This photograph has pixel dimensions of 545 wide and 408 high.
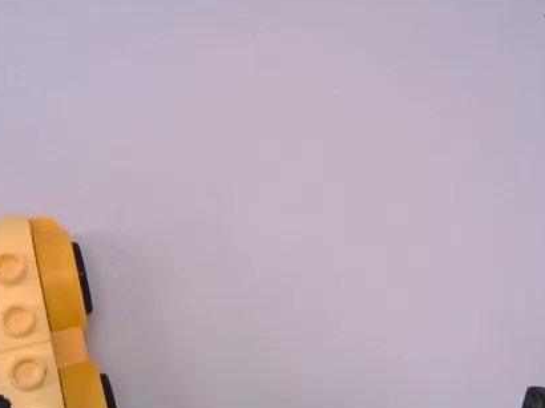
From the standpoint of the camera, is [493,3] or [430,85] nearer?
[430,85]

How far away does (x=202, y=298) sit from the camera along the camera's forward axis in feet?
0.686

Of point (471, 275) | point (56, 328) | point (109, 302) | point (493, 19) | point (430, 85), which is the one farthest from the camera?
point (493, 19)

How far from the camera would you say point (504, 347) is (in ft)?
0.806

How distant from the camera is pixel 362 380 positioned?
0.216 m

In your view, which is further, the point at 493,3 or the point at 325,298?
the point at 493,3

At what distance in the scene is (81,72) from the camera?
0.234m

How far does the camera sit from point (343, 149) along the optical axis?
26.4 centimetres

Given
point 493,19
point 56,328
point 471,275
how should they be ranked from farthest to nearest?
1. point 493,19
2. point 471,275
3. point 56,328

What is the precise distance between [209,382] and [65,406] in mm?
65

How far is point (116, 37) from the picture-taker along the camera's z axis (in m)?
0.248

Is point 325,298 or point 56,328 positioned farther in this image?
point 325,298

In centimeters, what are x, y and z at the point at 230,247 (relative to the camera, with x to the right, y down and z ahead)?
(-1.8, 1.9, 22.2)

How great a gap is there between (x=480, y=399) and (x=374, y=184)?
0.111 metres

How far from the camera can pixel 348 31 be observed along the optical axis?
0.987 ft

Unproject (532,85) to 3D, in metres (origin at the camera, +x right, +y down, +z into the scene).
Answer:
(0.164, -0.075, 0.336)

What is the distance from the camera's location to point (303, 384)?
207 mm

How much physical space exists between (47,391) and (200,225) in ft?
0.321

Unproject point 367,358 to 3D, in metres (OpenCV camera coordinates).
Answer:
(0.041, 0.066, 0.221)

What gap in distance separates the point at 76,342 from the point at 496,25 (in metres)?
0.324

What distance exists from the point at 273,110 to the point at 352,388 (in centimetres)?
13.5

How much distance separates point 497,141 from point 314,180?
0.124 meters

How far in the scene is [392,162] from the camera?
0.271m
